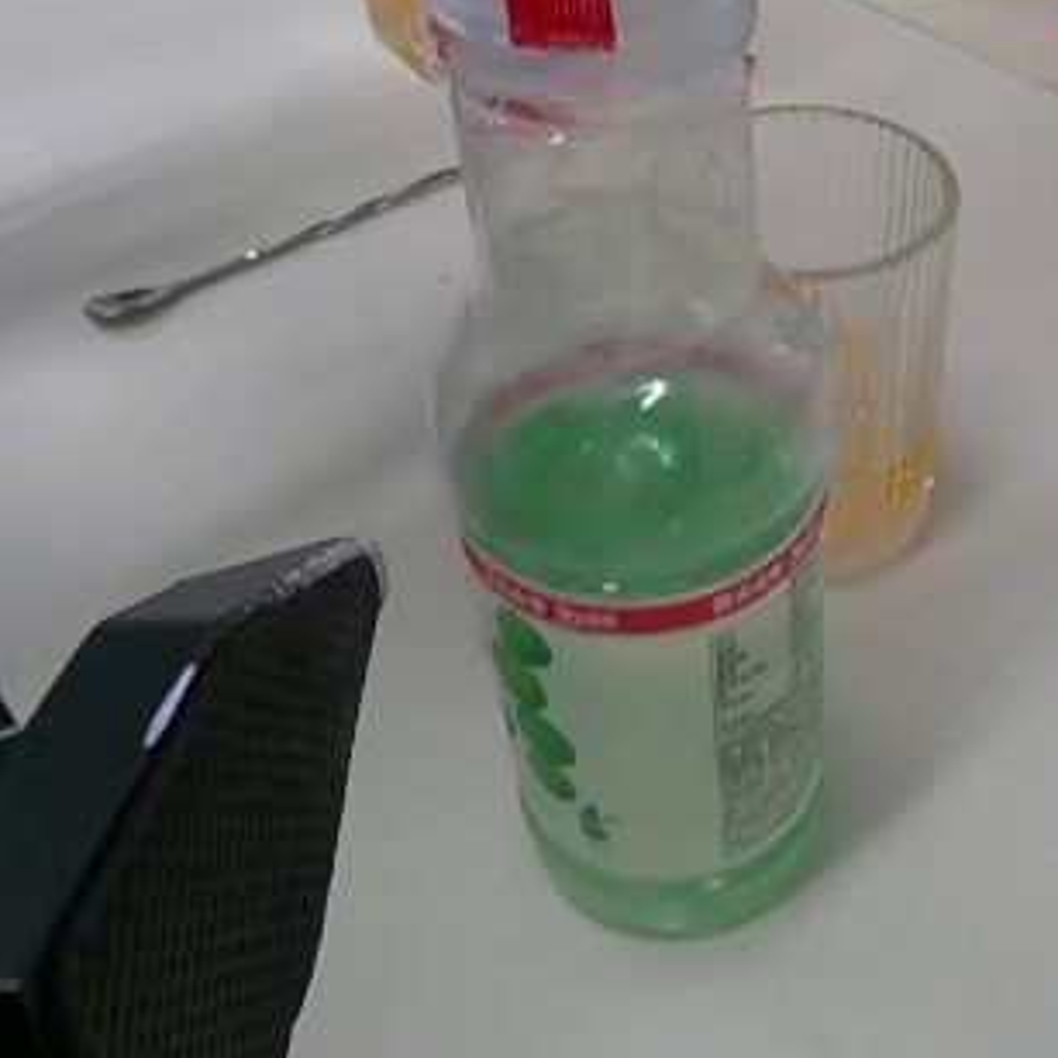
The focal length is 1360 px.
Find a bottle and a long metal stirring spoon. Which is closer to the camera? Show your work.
Bottle: at (632, 398), depth: about 18.8 cm
Long metal stirring spoon: at (129, 308), depth: about 40.9 cm
Comparison: 18.8 < 40.9
Closer: bottle
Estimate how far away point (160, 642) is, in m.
0.074
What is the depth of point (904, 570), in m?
0.330
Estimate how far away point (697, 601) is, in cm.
20.1
